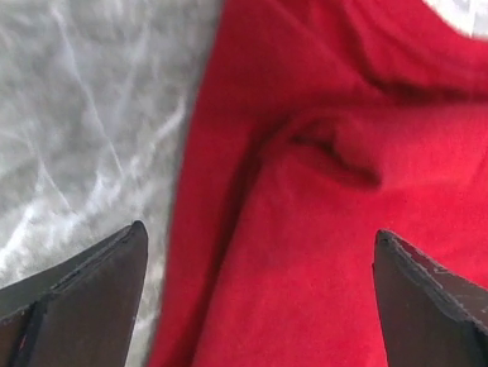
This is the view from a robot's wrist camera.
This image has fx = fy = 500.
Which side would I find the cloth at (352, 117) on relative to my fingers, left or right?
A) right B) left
A)
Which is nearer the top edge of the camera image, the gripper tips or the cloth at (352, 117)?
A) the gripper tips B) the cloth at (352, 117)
B)
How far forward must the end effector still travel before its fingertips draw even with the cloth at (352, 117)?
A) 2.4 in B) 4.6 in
A)
